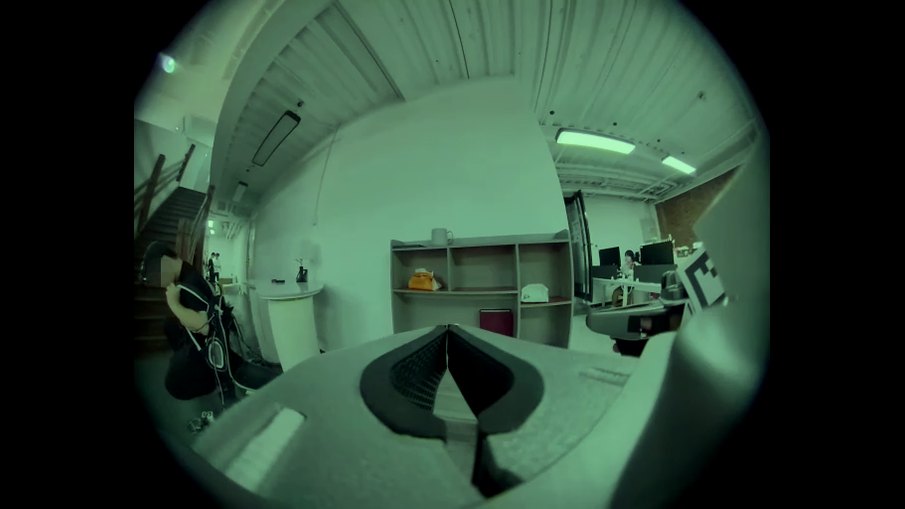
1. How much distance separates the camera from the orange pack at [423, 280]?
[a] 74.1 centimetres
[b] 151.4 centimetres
a
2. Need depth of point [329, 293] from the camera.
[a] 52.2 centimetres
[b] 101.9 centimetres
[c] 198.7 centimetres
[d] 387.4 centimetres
b
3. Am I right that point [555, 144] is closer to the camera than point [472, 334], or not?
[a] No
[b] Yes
a
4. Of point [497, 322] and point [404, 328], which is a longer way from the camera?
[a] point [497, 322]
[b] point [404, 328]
b
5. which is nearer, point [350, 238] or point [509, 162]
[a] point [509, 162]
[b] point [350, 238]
a
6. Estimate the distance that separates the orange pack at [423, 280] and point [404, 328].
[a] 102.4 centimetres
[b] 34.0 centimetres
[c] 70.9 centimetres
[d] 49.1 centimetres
b
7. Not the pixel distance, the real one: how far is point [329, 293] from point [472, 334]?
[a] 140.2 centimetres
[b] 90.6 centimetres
a
